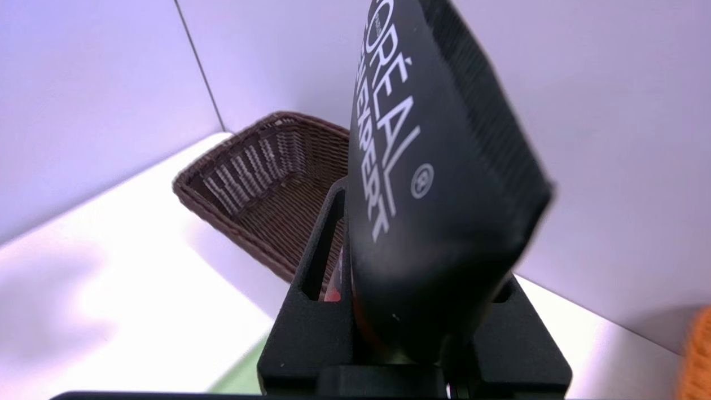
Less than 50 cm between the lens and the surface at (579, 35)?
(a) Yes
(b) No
(a)
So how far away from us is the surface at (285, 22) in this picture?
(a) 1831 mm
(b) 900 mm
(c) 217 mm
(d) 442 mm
(d)
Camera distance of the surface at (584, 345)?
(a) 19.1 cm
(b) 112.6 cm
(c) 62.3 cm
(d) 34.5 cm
(d)
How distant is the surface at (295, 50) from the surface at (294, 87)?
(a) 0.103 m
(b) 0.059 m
(b)
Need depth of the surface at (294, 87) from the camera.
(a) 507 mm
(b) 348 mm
(a)
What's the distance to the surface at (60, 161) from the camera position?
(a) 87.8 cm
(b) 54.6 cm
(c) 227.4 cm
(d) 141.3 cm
(b)
